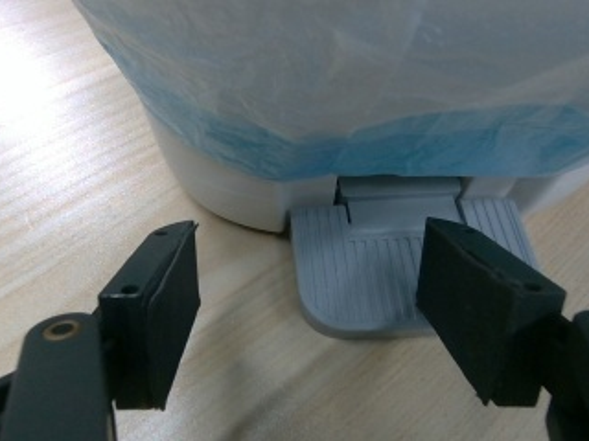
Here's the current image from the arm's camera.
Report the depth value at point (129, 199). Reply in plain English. Point (129, 199) lies at roughly 14.5 centimeters from the camera.
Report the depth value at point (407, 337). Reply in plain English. Point (407, 337) lies at roughly 11.6 centimeters from the camera.
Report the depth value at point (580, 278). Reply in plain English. Point (580, 278) lies at roughly 12.9 centimeters from the camera.
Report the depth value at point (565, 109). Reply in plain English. Point (565, 109) lies at roughly 8.3 centimeters from the camera.
